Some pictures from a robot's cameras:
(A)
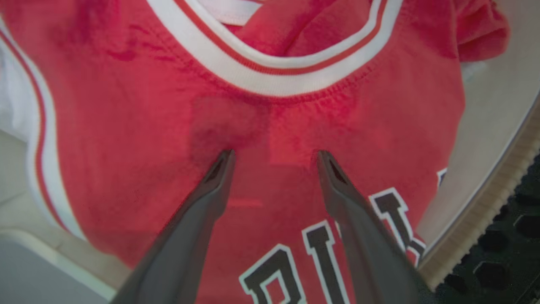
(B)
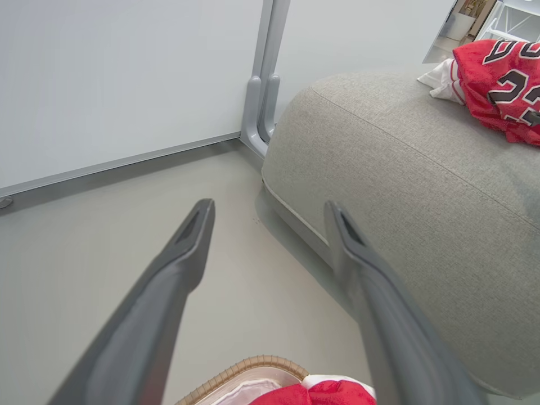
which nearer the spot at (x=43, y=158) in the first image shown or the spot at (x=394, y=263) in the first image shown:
the spot at (x=394, y=263) in the first image shown
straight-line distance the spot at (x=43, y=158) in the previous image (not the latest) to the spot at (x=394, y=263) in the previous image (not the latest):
14.7 cm
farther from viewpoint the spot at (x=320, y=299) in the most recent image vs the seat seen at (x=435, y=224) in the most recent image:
the spot at (x=320, y=299) in the most recent image
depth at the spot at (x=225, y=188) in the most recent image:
76.6 cm
